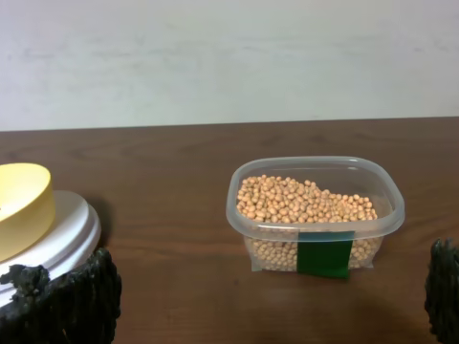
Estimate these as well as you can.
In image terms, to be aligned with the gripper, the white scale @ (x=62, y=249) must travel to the right.
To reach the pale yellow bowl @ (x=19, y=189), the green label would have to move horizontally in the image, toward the left.
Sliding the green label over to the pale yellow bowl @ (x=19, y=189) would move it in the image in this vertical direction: up.
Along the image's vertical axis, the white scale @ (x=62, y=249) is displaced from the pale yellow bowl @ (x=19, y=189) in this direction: down.
